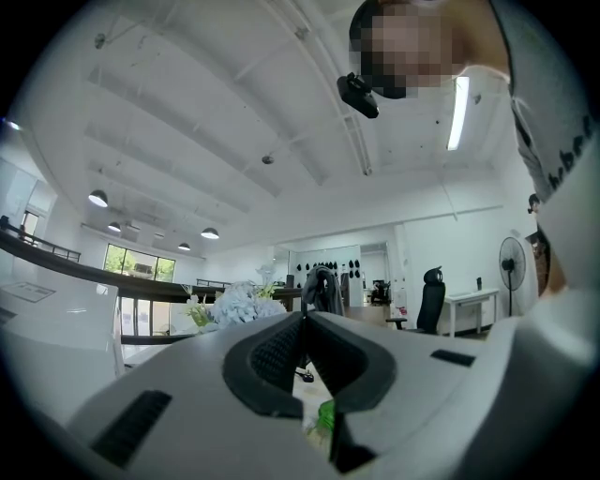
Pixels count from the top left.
In this photo, of the spot at pixel [391, 152] and the spot at pixel [223, 272], the more distant one is the spot at pixel [223, 272].
In this photo, of the spot at pixel [296, 264] and the spot at pixel [336, 231], the more distant one is the spot at pixel [296, 264].
In this photo, of the spot at pixel [243, 169] and the spot at pixel [286, 140], the more distant one is the spot at pixel [243, 169].
The straight-line distance between the spot at pixel [296, 264] and the spot at pixel [243, 169] is 3.88m.
The scene depth at the spot at pixel [326, 226] is 3.14m.
